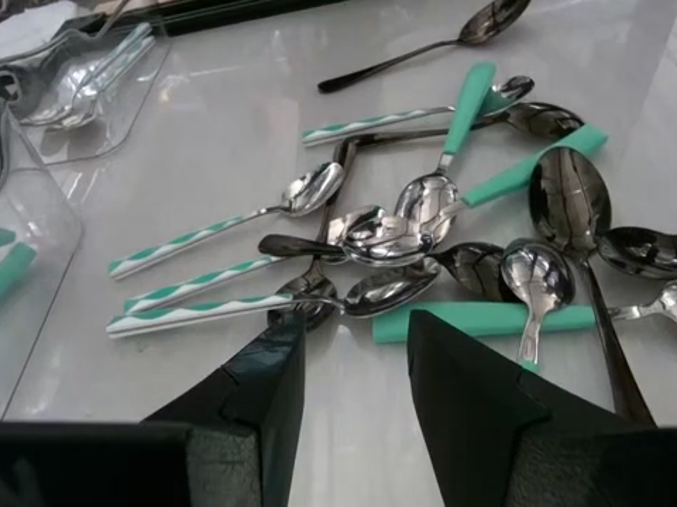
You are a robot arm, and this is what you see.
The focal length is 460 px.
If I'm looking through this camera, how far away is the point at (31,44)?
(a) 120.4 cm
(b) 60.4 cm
b
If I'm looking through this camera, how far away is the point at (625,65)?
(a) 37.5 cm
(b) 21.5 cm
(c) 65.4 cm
a
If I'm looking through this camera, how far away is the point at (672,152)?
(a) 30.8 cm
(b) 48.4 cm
a
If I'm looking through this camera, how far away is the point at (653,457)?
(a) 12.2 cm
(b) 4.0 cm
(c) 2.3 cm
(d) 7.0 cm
b
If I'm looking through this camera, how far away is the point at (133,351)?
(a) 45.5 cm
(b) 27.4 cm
b
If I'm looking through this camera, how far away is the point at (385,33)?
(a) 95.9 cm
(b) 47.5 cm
b
